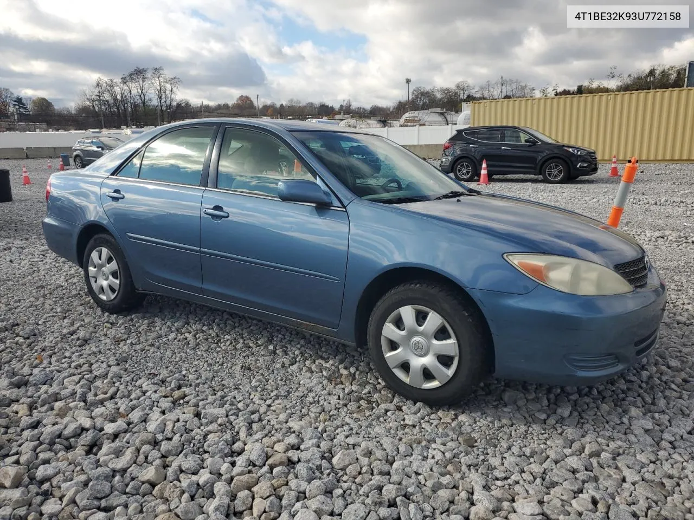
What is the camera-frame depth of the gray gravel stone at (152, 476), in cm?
231.8
